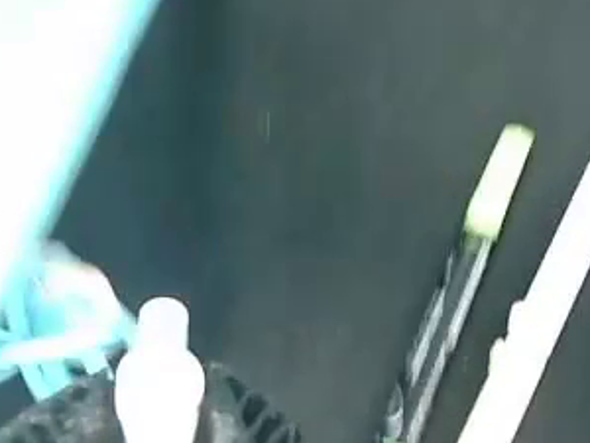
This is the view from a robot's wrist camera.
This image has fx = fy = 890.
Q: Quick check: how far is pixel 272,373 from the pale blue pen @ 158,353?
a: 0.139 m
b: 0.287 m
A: a
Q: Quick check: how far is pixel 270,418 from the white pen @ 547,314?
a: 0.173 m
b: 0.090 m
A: a
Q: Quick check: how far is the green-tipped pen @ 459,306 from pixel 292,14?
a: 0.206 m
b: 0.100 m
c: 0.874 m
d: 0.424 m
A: b
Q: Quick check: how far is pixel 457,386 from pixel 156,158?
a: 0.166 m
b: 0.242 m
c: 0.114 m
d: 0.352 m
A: c
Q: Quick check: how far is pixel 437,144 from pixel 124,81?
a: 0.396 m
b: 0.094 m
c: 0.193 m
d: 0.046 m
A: b
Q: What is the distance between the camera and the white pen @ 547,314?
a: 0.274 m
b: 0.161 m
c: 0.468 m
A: a
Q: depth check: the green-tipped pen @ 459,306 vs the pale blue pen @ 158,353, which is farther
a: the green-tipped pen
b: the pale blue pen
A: a
